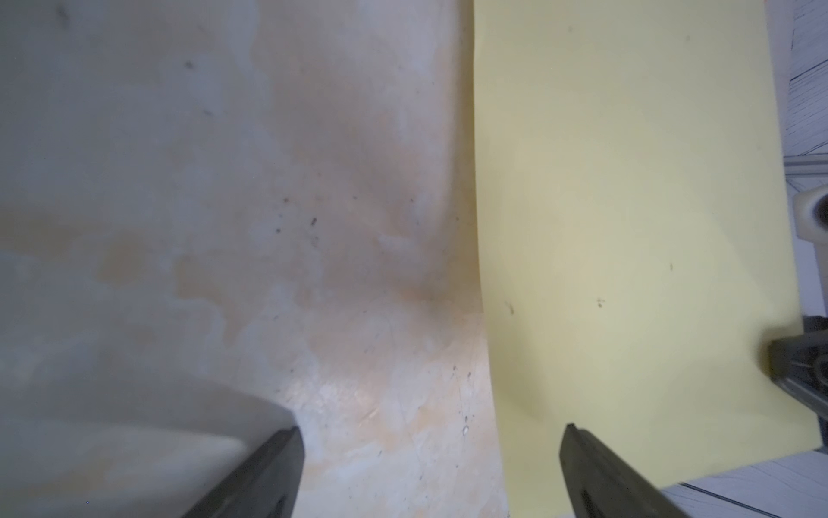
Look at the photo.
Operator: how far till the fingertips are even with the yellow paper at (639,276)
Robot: The axial distance from the jaws to the yellow paper at (639,276) is 7.1cm.
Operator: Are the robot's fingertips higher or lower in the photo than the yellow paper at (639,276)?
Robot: In the photo, the robot's fingertips appear lower than the yellow paper at (639,276).
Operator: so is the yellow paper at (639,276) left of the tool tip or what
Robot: no
